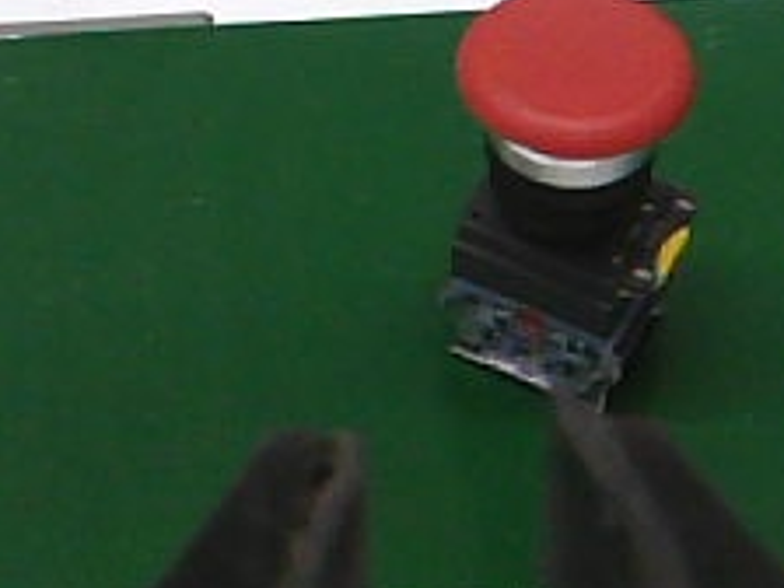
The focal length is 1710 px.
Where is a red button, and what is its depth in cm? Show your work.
Position in the image: (572, 68)
Edge pixels: (458, 51), (693, 90)
Apparent size = sqrt((693 - 458)^2 + (90 - 51)^2) = 238 px
Actual size ≈ 3.9 cm
Depth = focal length * actual size / apparent size = 1710 * 3.9 / 238 = 28.0 cm
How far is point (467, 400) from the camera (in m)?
0.319
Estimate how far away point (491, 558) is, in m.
0.296
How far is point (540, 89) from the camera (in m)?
0.274
